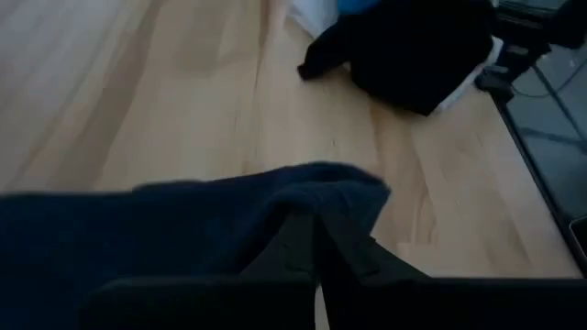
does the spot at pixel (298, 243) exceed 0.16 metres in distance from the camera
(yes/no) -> No
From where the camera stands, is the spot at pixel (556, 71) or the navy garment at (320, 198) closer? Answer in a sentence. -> Between the spot at pixel (556, 71) and the navy garment at (320, 198), the one more in the foreground is the navy garment at (320, 198).
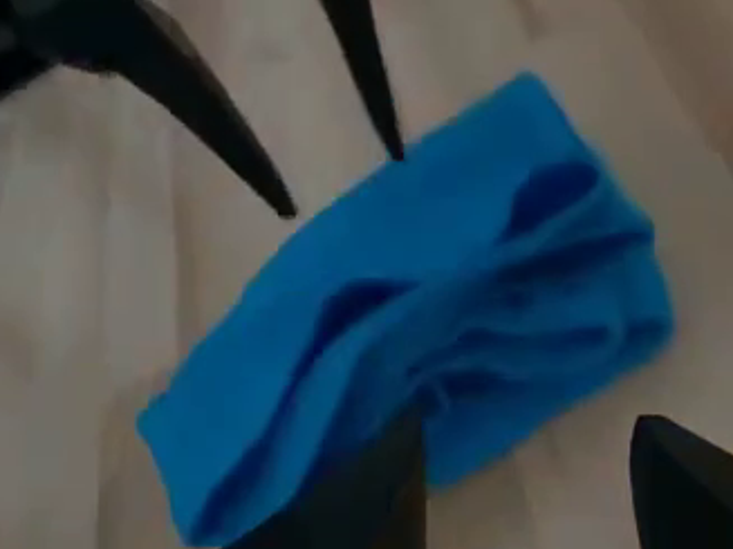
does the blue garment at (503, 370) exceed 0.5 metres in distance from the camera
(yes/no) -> No
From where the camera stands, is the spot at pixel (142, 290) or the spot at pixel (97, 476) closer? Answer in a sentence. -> Between the spot at pixel (142, 290) and the spot at pixel (97, 476), the one more in the foreground is the spot at pixel (97, 476).
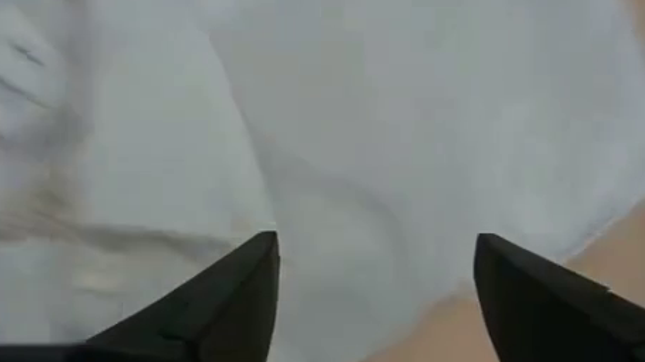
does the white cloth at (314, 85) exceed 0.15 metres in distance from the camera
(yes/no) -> Yes
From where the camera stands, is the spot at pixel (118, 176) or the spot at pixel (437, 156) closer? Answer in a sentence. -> Between the spot at pixel (118, 176) and the spot at pixel (437, 156), the one more in the foreground is the spot at pixel (118, 176).
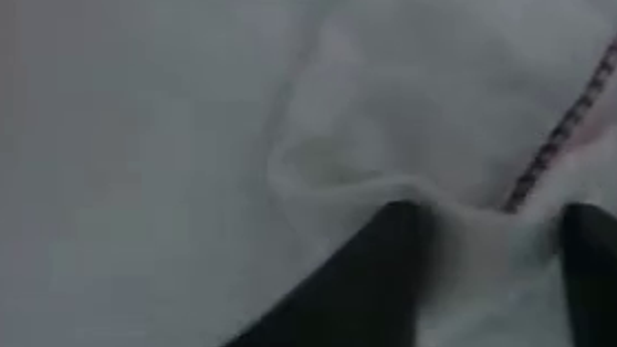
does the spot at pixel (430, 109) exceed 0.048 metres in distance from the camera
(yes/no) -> Yes
